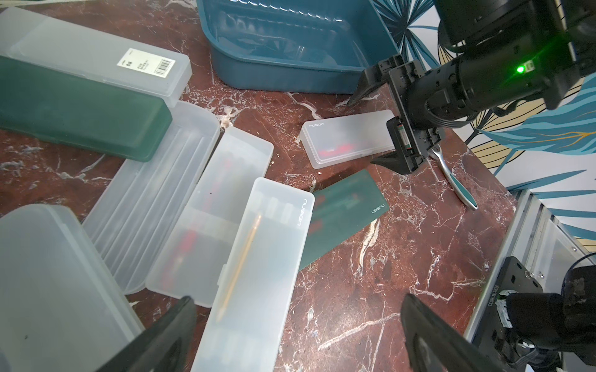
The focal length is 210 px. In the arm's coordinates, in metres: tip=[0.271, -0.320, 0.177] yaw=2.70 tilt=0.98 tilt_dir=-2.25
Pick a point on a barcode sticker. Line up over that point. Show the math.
Barcode sticker: at (141, 61)
Going straight down, the gripper lands at: (255, 300)
Gap right in the picture ≈ -0.163 m
Gap up in the picture ≈ 0.248 m
Picture right, in the arm's axes = (cos(yaw), sin(yaw)) = (cos(2.70), sin(2.70)) = (-0.904, 0.427)
Picture up, in the arm's axes = (-sin(yaw), cos(yaw)) = (-0.427, -0.904)
Move = gap right × picture right + gap up × picture up = -0.163 × (-0.904, 0.427) + 0.248 × (-0.427, -0.904) = (0.041, -0.294) m
Goal = tip + move = (0.271, -0.320) + (0.041, -0.294) = (0.312, -0.614) m
Length of the move = √(0.041² + (-0.294)²) = 0.297 m
Lined up already (within 0.02 m)? 0.297 ≥ 0.02, so no
